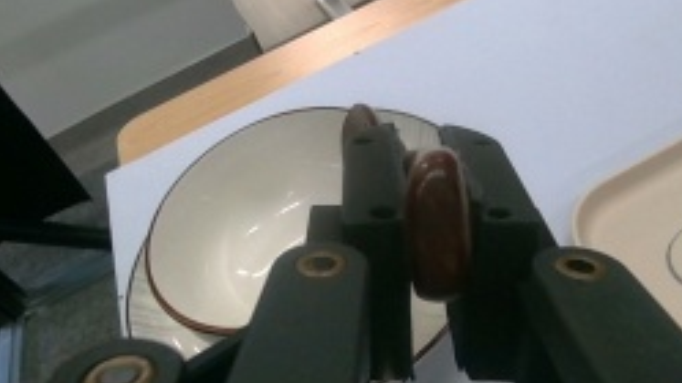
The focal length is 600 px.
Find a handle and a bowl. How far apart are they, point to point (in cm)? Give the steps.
Handle: pixel (434, 222), depth ≈ 8.9 cm
Bowl: pixel (242, 222), depth ≈ 27.6 cm
Difference across the image ≈ 7.2 cm
Depth difference = 27.6 − 8.9 = 18.7 cm
Total distance = √(difference across the image² + depth difference²) = √(7.2² + 18.7²) = 20.0 cm
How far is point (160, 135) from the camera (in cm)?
47.4
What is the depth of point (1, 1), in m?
1.455
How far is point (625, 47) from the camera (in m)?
0.361
